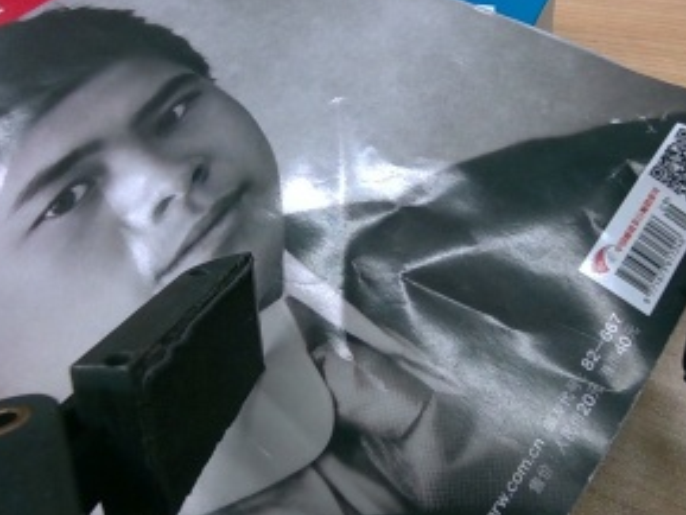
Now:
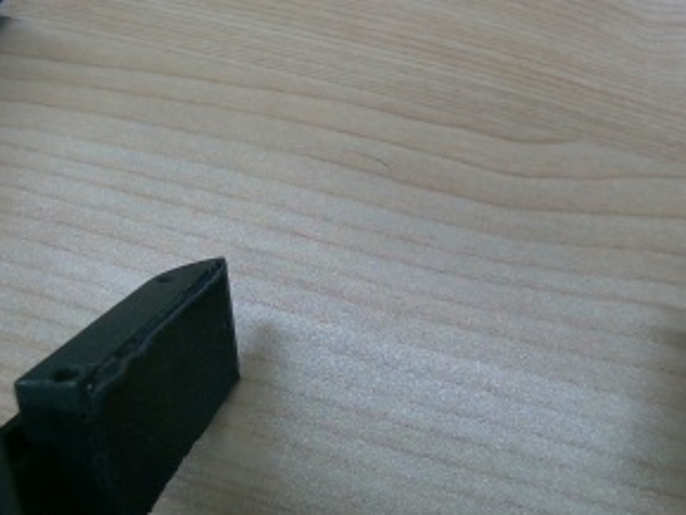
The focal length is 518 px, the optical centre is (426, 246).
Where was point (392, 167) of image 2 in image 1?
out of view
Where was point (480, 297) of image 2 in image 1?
out of view
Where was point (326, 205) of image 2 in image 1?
out of view
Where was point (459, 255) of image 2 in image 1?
out of view
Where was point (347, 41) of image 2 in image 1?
out of view
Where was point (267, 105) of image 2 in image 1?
out of view
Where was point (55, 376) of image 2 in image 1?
on the gripper
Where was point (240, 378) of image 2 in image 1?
on the gripper
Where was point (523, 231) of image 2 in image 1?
out of view
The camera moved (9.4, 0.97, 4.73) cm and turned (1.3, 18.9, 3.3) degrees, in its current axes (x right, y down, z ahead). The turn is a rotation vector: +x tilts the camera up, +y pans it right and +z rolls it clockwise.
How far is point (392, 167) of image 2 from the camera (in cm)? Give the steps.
Same point in image 1: out of view, so can't triangulate
Depth: about 11.8 cm
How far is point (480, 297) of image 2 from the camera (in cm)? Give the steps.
Same point in image 1: out of view, so can't triangulate
Depth: about 10.4 cm
